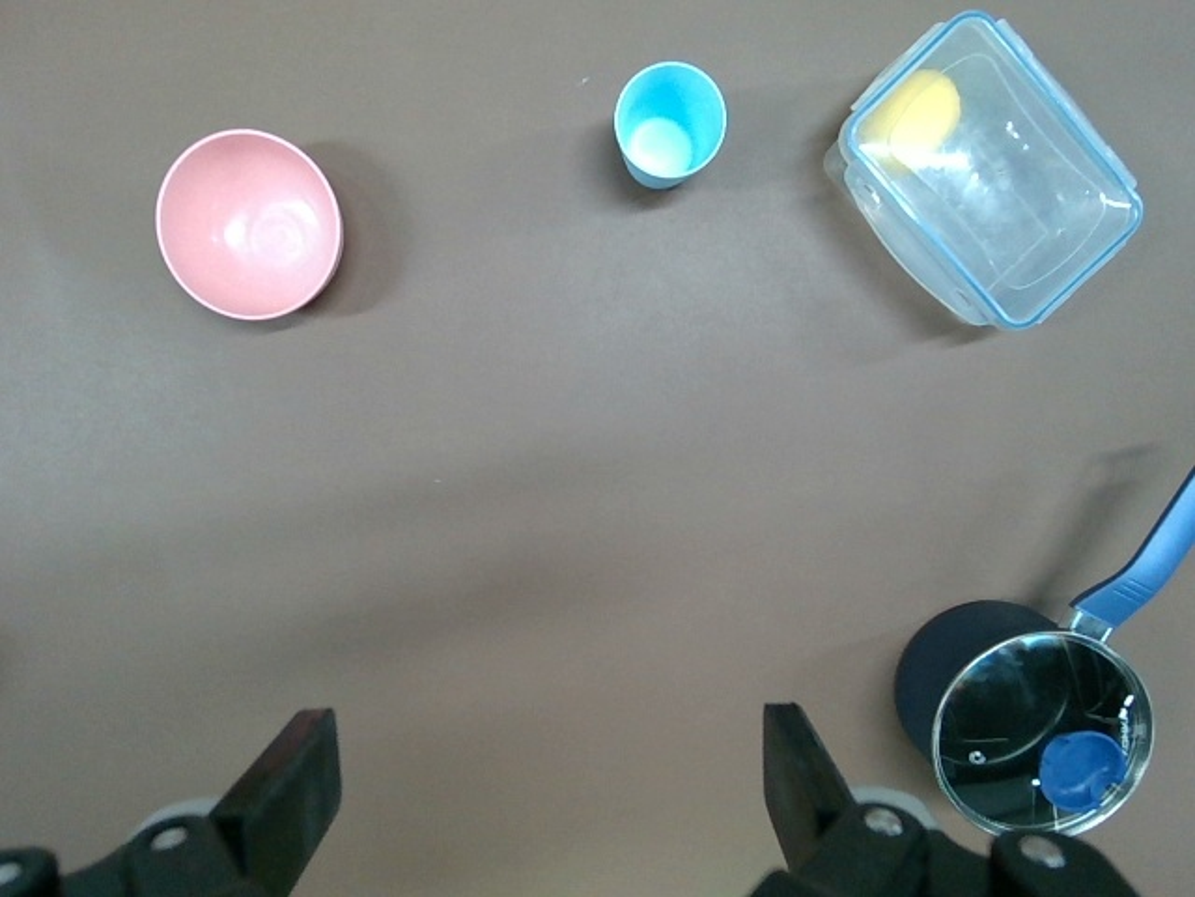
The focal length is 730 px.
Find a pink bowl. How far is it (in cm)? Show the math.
Position in the image: (251, 232)
Endpoints: (250, 131), (250, 318)
Span in pixels = 318 - 131 = 187 px
True span: about 13.7 cm
Distance = focal length * true span / span in pixels = 730 * 13.7 / 187 = 53.5 cm
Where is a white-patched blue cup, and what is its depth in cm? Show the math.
Position in the image: (669, 113)
Endpoints: (649, 68), (691, 174)
Span in pixels = sqrt((691 - 649)^2 + (174 - 68)^2) = 114 px
True span: about 8.2 cm
Distance = focal length * true span / span in pixels = 730 * 8.2 / 114 = 52.5 cm
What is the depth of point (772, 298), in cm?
58.7
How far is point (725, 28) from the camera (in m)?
0.558
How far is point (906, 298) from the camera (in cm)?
58.8
